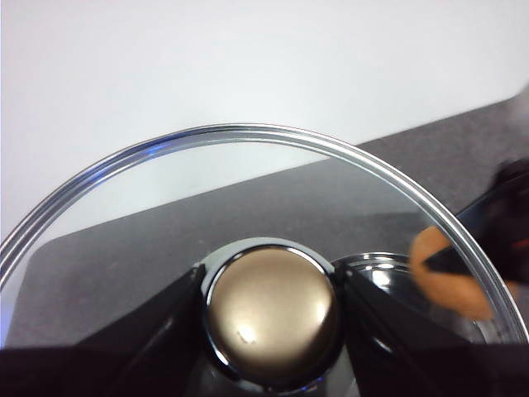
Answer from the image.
Input: How far forward of the tool tip is the lid at (249, 136), along the tool axis?
A) 41 millimetres
B) 11 millimetres
C) 77 millimetres
D) 22 millimetres
Output: C)
Input: Sideways distance, fingertips to the lid at (249, 136)?
Output: 11 millimetres left.
Input: How should the TCP move vertically in its camera image, up or down, to point straight at the lid at (249, 136)?
A) up
B) down
Output: A)
